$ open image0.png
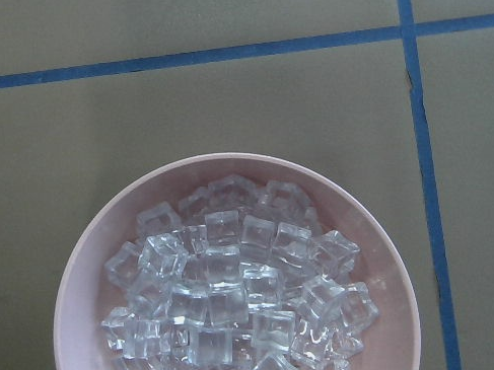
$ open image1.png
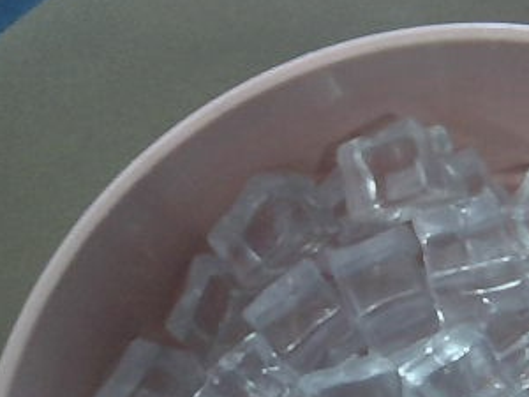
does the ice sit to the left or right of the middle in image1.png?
right
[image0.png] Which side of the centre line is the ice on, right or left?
left
